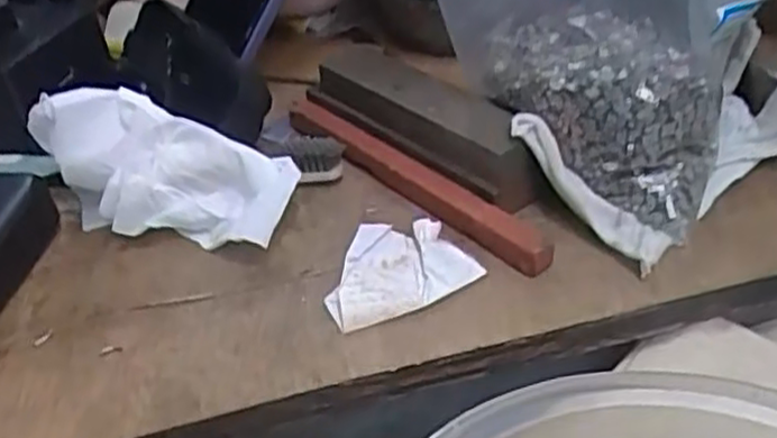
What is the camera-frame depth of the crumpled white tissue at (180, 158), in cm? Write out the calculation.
Edge pixels: (27, 122), (275, 228)
Real size across the view ≈ 10.1 cm
Apparent size = √((275 - 27)² + (228 - 122)²) = 270 px
Focal length ≈ 810 px
Depth = focal length · real size / apparent size = 810 · 10.1 / 270 = 30.3 cm
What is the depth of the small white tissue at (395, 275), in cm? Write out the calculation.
Edge pixels: (328, 312), (473, 257)
Real size across the view ≈ 5.4 cm
Apparent size = √((473 - 328)² + (312 - 257)²) = 155 px
Depth = focal length · real size / apparent size = 810 · 5.4 / 155 = 28.2 cm
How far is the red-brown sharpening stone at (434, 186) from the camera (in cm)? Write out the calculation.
Edge pixels: (295, 101), (551, 264)
Real size across the view ≈ 12.2 cm
Apparent size = √((551 - 295)² + (264 - 101)²) = 303 px
Depth = focal length · real size / apparent size = 810 · 12.2 / 303 = 32.6 cm
